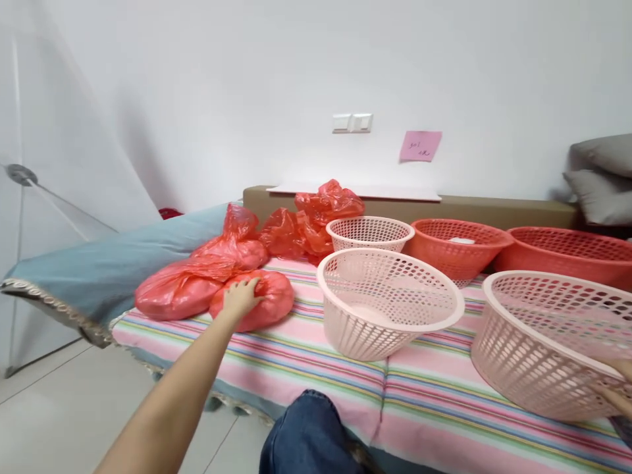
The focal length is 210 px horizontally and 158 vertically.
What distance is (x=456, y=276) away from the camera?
70.5 centimetres

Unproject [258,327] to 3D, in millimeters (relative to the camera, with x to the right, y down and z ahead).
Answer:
(-157, 323, 570)

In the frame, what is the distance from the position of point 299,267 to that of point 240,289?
449mm

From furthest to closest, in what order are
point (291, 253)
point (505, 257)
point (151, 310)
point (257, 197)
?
point (257, 197)
point (291, 253)
point (505, 257)
point (151, 310)

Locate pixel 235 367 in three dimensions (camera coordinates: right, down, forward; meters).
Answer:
(-0.190, 0.411, 0.499)

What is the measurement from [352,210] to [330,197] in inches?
4.08

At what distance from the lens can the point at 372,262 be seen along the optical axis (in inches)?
23.11

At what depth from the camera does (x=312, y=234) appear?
67.8 centimetres

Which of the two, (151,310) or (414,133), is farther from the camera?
(414,133)

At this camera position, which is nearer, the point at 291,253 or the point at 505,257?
the point at 505,257

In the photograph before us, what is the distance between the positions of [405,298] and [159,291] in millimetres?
684

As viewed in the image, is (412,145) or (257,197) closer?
(412,145)

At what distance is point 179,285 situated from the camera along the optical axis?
0.618m

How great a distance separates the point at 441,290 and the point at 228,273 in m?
0.599

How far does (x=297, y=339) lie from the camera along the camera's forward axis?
561mm

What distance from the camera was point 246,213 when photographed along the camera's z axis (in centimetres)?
87.6

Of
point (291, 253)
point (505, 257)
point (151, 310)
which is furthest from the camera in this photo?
point (291, 253)

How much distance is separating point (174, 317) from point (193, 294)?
103mm

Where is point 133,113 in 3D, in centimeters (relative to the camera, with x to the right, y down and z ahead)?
(-104.7, -93.6, 122.7)

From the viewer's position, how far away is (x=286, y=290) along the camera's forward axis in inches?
23.91

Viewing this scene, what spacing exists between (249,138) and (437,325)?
137.4 cm

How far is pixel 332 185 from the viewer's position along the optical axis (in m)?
0.819

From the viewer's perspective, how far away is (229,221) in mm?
844
